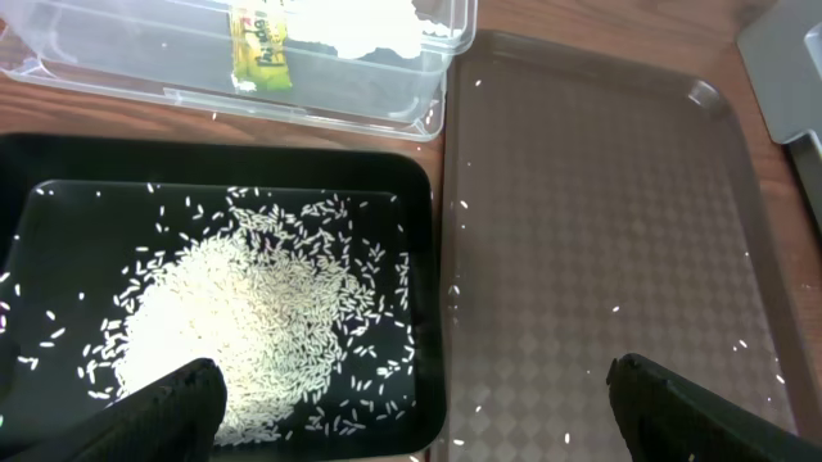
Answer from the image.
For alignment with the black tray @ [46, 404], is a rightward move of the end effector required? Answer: no
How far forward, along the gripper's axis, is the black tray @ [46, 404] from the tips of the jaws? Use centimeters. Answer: 9.1
